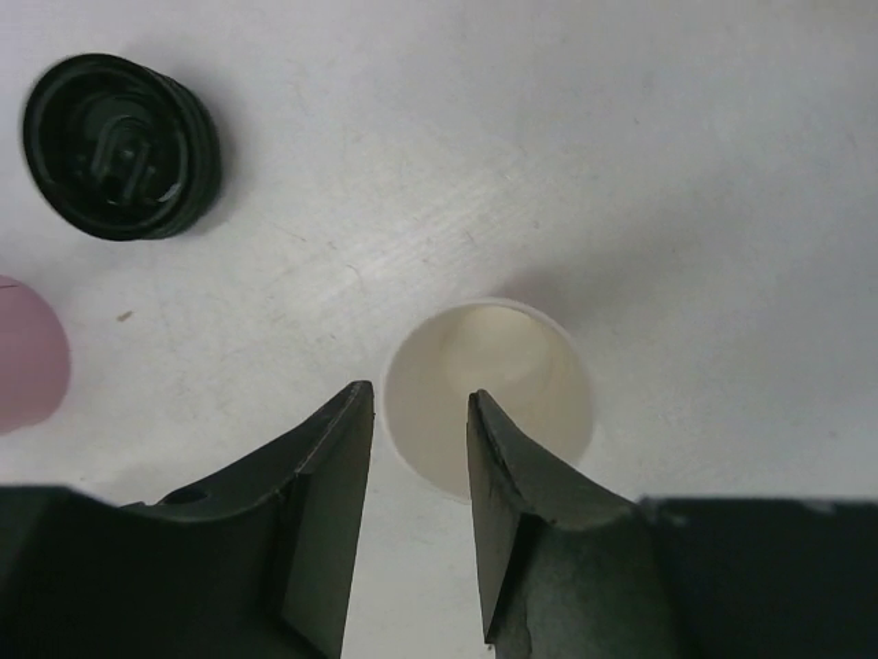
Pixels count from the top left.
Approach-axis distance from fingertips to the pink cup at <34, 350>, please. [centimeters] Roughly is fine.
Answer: About 11cm
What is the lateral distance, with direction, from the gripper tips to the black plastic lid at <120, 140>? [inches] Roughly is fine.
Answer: 7in to the left
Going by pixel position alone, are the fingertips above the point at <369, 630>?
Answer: Yes
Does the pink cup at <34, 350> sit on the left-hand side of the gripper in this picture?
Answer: Yes
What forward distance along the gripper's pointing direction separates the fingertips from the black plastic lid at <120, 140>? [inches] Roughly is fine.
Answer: About 7in
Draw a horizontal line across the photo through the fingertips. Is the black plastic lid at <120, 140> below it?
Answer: No
